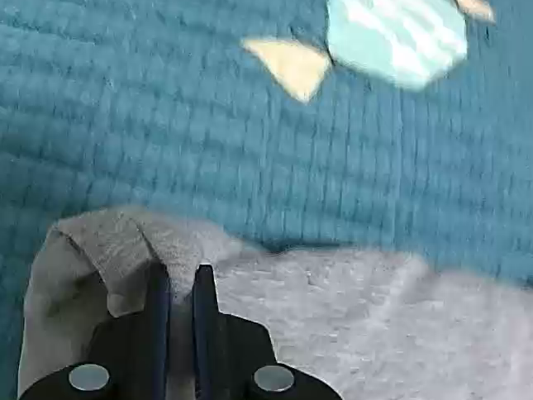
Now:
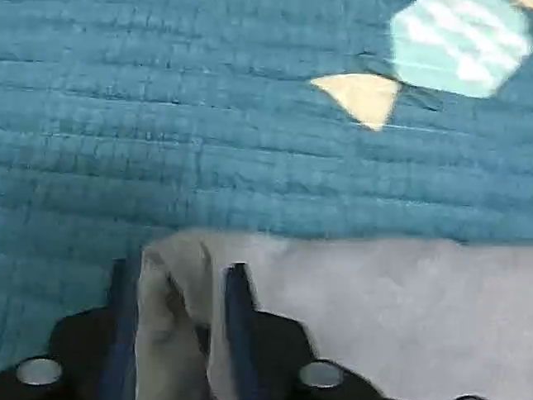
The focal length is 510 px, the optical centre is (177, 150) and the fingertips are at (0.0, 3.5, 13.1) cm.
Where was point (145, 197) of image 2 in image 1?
[52, 136]
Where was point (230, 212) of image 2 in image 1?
[141, 162]
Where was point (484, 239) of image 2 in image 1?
[403, 229]
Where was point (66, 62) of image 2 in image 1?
out of view
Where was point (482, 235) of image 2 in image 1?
[399, 222]
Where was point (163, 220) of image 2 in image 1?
[69, 162]
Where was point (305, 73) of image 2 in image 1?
[236, 32]
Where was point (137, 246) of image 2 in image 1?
[39, 189]
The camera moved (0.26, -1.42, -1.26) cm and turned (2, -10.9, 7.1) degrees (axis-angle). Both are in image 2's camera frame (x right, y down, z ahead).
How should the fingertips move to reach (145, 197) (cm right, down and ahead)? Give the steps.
In image 1: (52, 136)
Lens distortion: small
Corrected for the turn = (52, 136) rotated by (-2, 10.9, -7.1) degrees = (152, 163)
Disparity in y = 163 − 197 = -34 px
Pixels from centre = 163 − 150 = 13 px
Depth = (focal length × move down − pixels from centre × move ahead) / disparity = (510 × (-1.42) − 13 × (-1.26)) / (-34) = (-724.2 − (-16.38)) / (-34) = -707.82 / (-34) = 20.8 cm
Right of the camera = (x − centre x) × depth / focal length = (145 − 177) × 20.8 / 510 = -1.3 cm
Down from the camera = (y − centre y) × depth / focal length = (197 − 150) × 20.8 / 510 = 1.9 cm
Offset = (right, down, depth) − fingertips = (-1.3, 1.9, 20.8) − (0.0, 3.5, 13.1) = (-1.3, -1.6, 7.7) cm
Would the fingertips close on that exact spot? no
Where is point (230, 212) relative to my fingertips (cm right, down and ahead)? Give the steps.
In image 1: (141, 162)
Lens distortion: small
Corrected for the turn = (141, 162) rotated by (-2, 10.9, -7.1) degrees = (241, 178)
Disparity in y = 178 − 212 = -34 px
Pixels from centre = 178 − 150 = 28 px
Depth = (focal length × move down − pixels from centre × move ahead) / disparity = (510 × (-1.42) − 28 × (-1.26)) / (-34) = (-724.2 − (-35.28)) / (-34) = -688.92 / (-34) = 20.3 cm
Right of the camera = (x − centre x) × depth / focal length = (230 − 177) × 20.3 / 510 = 2.1 cm
Down from the camera = (y − centre y) × depth / focal length = (212 − 150) × 20.3 / 510 = 2.5 cm
Offset = (right, down, depth) − fingertips = (2.1, 2.5, 20.3) − (0.0, 3.5, 13.1) = (2.1, -1.0, 7.2) cm
Would the fingertips close on that exact spot? no
